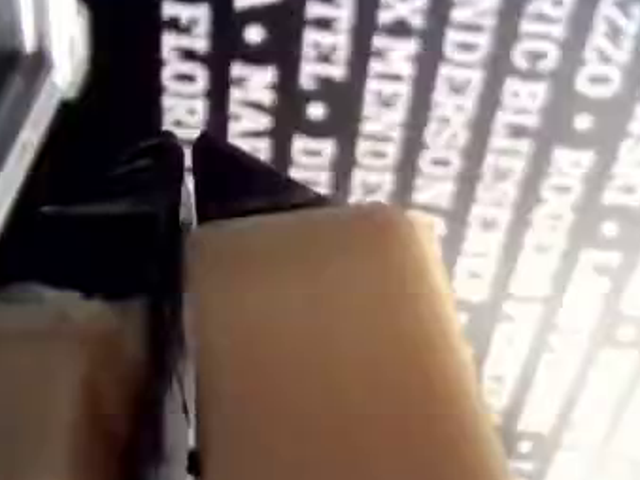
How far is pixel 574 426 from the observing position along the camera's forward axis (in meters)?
0.82

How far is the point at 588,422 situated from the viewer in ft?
2.68

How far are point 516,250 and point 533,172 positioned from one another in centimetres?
6.9

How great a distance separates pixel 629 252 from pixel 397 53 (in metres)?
0.22

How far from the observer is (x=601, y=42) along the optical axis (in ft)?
1.97

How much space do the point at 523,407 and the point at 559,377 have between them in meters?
0.05

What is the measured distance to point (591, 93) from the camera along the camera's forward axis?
623 millimetres

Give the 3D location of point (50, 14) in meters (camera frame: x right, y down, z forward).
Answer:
(-0.148, -0.124, 0.542)

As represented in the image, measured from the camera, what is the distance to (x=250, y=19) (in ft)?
2.05

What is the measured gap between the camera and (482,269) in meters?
0.73

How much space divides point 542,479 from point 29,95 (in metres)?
0.57

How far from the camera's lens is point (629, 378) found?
2.549ft

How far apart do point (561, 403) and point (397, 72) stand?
13.01 inches

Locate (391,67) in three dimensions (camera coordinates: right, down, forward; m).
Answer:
(0.045, -0.110, 0.634)

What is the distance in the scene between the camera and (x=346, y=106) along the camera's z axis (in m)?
0.66

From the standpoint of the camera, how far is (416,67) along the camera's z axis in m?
0.63

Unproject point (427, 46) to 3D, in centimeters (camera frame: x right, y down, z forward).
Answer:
(6.7, -12.0, 62.0)

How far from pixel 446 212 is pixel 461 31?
142 millimetres
